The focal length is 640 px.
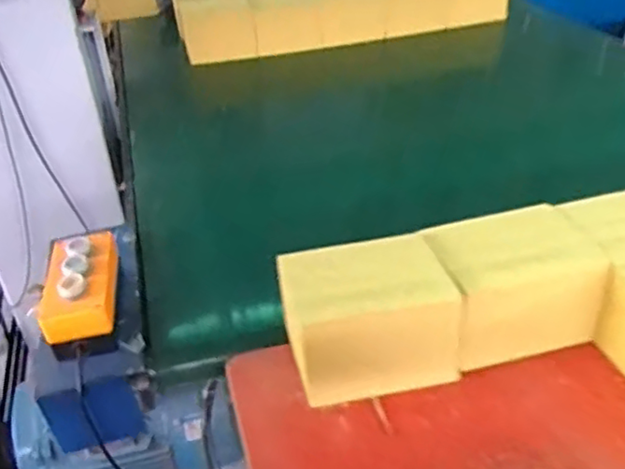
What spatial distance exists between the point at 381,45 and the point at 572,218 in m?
0.92

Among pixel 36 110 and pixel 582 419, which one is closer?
pixel 582 419

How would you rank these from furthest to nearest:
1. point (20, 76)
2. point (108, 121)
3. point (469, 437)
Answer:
point (108, 121)
point (20, 76)
point (469, 437)

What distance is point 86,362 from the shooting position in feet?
2.25

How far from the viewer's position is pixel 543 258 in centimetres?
67.1

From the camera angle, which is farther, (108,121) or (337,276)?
(108,121)

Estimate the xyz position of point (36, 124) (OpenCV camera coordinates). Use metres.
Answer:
(-0.551, -0.220, 1.248)

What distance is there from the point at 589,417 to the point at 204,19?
1253 millimetres

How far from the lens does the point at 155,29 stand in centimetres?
194.7

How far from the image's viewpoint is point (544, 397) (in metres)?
0.67

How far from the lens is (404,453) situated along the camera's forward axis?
61.6 centimetres

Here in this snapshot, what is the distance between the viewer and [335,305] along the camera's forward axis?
65.3 cm

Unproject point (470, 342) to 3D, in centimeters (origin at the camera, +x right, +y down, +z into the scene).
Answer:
(16.3, 11.2, 67.2)

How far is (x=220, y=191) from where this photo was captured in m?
1.07

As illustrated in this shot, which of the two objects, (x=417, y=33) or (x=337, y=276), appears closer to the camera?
(x=337, y=276)

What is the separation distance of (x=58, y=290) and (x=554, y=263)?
1.713ft

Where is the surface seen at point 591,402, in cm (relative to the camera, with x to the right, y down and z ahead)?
(27.8, 16.7, 65.6)

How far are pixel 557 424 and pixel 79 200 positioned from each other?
109.9 cm

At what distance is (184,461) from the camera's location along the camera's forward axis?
126.2 centimetres

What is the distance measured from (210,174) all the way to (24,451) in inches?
27.23

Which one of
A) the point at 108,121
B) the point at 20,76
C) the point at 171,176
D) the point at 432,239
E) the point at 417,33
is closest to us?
the point at 432,239

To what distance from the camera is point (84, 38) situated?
1.24m
